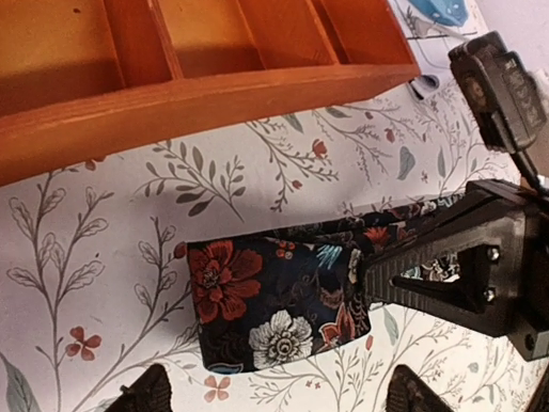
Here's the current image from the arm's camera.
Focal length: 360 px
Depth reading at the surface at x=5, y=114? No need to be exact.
Approx. 12 cm.
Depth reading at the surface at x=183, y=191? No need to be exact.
Approx. 16 cm.
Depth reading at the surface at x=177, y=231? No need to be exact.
Approx. 15 cm.
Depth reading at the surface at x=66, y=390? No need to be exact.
Approx. 11 cm.
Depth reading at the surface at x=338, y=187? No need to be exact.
Approx. 22 cm.
